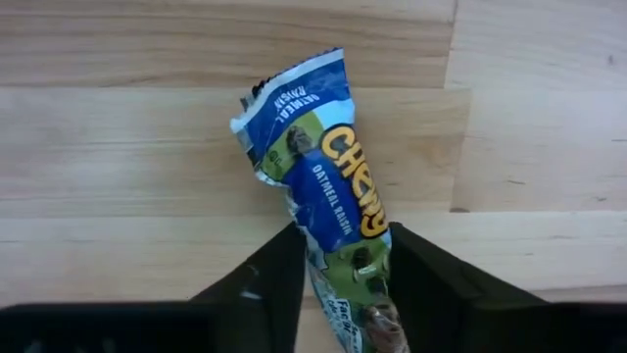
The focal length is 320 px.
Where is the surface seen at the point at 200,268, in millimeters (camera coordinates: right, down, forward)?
(-44, 33, 120)

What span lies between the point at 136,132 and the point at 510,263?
14.5cm

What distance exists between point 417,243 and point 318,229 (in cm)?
2.7

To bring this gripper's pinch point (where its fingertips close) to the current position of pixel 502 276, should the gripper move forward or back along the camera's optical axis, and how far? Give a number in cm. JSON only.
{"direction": "forward", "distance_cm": 1.8}

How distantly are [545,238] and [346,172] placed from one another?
0.091 metres

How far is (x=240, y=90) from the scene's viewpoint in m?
0.097

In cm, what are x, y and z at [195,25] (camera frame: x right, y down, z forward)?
(-3.4, -4.4, 9.0)

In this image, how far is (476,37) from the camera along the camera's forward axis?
0.309 ft

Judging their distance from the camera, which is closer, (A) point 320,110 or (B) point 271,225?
(A) point 320,110

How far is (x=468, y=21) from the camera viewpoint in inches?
3.63

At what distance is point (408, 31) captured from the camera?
0.304ft

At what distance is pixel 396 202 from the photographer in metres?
0.113

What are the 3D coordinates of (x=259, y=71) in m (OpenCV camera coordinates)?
(-0.017, -0.033, 0.095)

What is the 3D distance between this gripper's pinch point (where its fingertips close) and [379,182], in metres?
0.021

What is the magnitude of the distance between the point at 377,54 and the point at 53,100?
0.099m

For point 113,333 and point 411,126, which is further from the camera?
point 411,126

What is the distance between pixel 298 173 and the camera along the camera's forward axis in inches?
3.38

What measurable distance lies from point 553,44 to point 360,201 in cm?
7.7

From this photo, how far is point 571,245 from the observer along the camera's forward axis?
0.406 ft

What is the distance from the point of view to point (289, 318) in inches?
3.03

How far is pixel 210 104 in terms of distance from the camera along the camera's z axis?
9.8cm

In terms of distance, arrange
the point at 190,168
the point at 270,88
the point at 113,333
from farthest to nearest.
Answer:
the point at 190,168 → the point at 270,88 → the point at 113,333

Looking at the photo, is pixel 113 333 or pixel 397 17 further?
pixel 397 17

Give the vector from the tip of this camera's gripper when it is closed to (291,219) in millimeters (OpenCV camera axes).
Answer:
(-19, -5, 3)

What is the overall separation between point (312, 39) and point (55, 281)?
5.08 inches

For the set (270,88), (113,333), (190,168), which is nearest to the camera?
(113,333)

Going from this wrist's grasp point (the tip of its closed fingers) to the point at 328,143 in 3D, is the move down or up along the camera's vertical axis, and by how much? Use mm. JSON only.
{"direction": "up", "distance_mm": 29}
